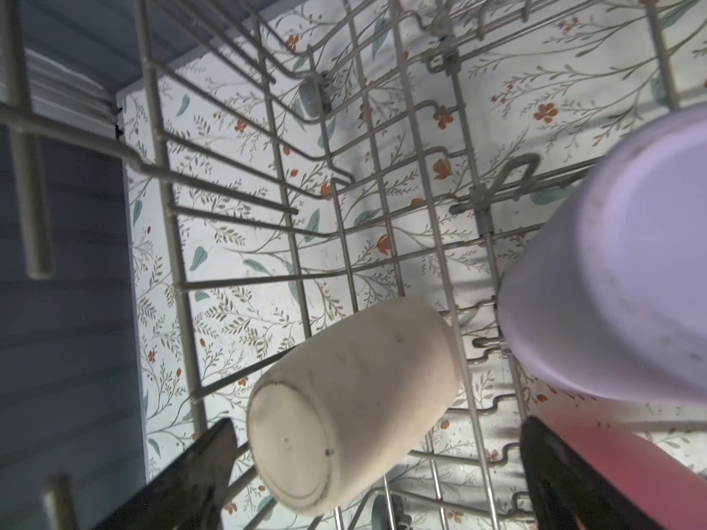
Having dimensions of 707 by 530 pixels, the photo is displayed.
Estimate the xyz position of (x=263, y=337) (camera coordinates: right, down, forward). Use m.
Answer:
(-0.090, 0.069, 0.309)

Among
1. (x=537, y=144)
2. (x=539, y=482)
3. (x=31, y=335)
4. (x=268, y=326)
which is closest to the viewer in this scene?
(x=539, y=482)

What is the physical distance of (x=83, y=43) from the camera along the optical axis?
37.2 cm

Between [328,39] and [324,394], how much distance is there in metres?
0.296

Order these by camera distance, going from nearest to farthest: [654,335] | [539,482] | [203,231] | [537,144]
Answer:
[654,335], [539,482], [537,144], [203,231]

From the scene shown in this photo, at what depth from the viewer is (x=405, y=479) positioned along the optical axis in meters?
0.239

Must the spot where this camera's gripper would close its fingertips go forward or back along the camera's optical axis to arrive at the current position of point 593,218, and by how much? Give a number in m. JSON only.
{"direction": "back", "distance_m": 0.032}

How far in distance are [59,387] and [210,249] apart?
0.250 m

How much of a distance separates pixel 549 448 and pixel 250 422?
0.349ft

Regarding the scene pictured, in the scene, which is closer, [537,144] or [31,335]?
[537,144]

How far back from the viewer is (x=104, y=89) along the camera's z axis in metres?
0.443

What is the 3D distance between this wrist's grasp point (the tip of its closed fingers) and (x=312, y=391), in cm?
2.8

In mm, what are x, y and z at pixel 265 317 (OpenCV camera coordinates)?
(-88, 50, 309)

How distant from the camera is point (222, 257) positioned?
1.094 ft

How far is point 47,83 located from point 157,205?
208 mm

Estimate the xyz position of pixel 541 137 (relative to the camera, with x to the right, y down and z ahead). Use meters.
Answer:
(0.137, -0.087, 0.205)

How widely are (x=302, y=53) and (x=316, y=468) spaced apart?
0.318m

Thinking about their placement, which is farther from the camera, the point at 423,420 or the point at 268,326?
the point at 268,326

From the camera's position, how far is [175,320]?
363 millimetres

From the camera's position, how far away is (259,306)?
0.312 metres

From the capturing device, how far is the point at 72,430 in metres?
0.388

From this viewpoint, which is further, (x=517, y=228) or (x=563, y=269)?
(x=517, y=228)

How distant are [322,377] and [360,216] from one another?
0.172m

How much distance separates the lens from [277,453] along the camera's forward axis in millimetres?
117

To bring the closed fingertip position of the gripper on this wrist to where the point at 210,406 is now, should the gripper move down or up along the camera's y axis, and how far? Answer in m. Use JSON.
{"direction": "down", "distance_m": 0.094}

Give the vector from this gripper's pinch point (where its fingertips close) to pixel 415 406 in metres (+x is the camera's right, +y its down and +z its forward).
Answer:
(0.020, 0.009, 0.037)

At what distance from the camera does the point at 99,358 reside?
42.2cm
